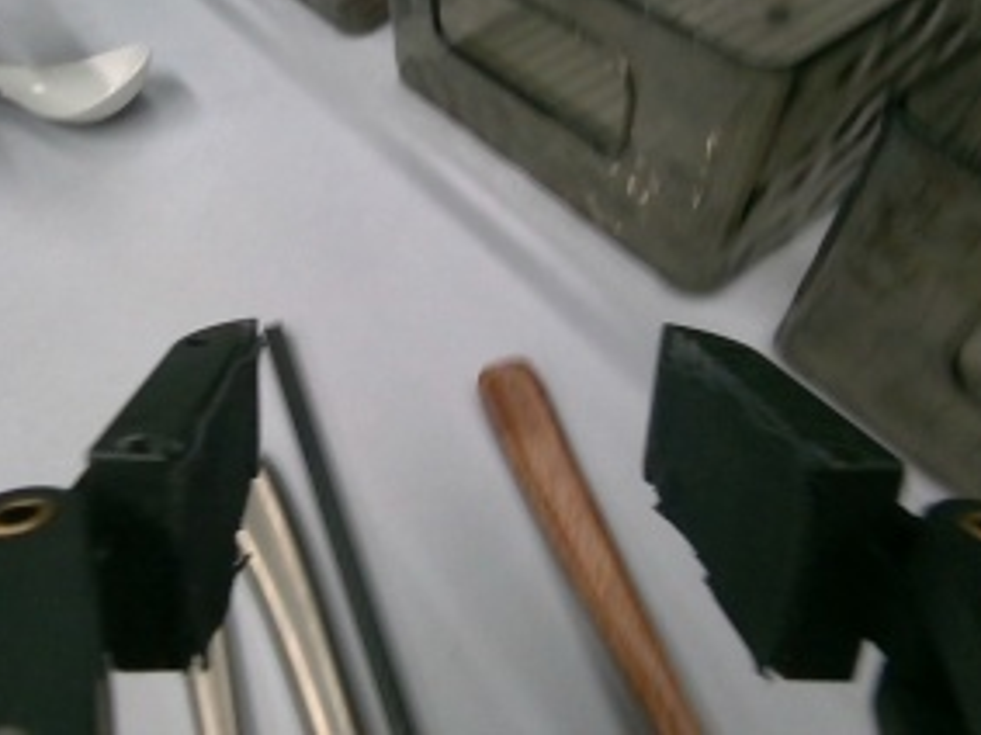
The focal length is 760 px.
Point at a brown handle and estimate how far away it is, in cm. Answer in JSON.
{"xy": [518, 400], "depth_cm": 19.2}
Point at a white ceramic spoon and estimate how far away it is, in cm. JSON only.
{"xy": [71, 91], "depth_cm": 29.5}
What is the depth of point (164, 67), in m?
0.32
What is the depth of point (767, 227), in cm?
20.2
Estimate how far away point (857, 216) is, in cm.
15.3
